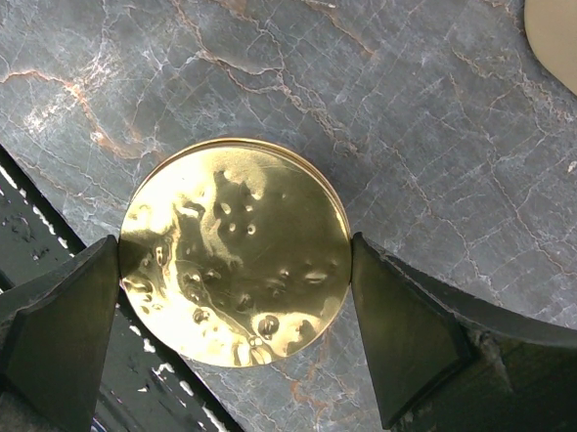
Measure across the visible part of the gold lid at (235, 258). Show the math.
True span ~ 8.2 cm
Edge pixels: (235, 139), (235, 366)
Apparent span = 366 - 139 = 227 px
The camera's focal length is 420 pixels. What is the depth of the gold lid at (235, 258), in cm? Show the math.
Depth = focal length * true span / apparent span = 420 * 8.2 / 227 = 15.2 cm
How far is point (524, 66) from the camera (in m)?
0.20
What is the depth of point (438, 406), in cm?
8.4
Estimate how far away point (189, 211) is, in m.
0.14
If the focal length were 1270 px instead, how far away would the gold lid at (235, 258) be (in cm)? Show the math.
Depth = focal length * true span / apparent span = 1270 * 8.2 / 227 = 45.9 cm
